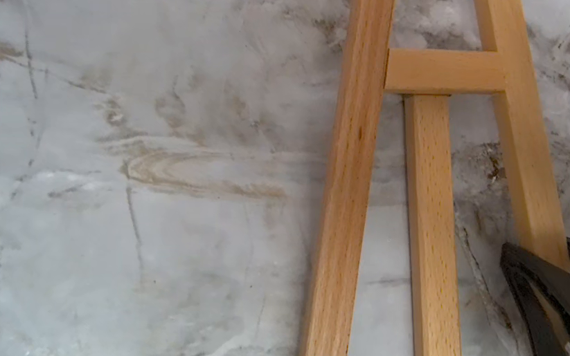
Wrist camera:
Given 38 cm, is the short crossbar near (447, 71) nearer the camera than that? Reply YES or NO.
Answer: YES
What's the distance from my viewpoint to the point at (238, 45) in cm?
Answer: The point at (238, 45) sits about 23.1 cm away.
Quick sanity check: the point at (334, 225) more than 31 cm out from the camera? Reply YES or NO.
Answer: NO
What's the z-distance of the point at (505, 91) from the camera in cm?
Answer: It's roughly 21.8 cm from the lens.
Quick one: depth of the point at (196, 95) in cm?
Answer: Around 22.7 cm.
Depth reading at the point at (269, 175) in cm?
Answer: Its depth is about 23.1 cm.
need distance the point at (238, 45) to the short crossbar near (447, 71)
(Unit: cm)
Answer: 10.4 cm
Has the point at (305, 75) got more than 17 cm of space between it and the camera? Reply YES or NO.
Answer: YES
